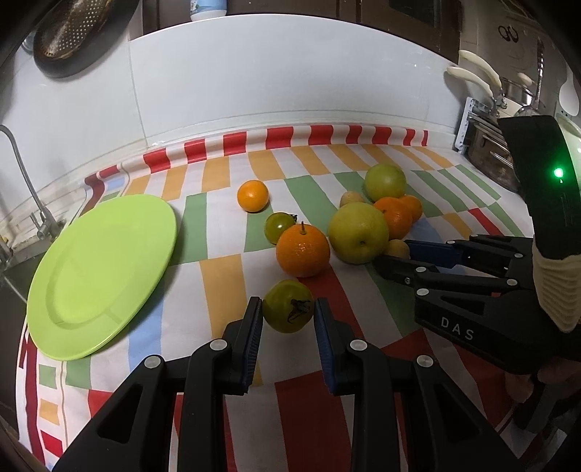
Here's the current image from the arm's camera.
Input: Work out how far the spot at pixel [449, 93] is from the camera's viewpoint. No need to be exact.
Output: Its depth is about 34 centimeters.
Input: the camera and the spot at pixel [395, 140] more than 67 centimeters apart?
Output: no
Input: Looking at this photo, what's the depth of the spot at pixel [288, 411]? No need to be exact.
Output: The depth is 11 centimeters.
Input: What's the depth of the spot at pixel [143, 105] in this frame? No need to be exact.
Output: It's roughly 25 centimeters from the lens.
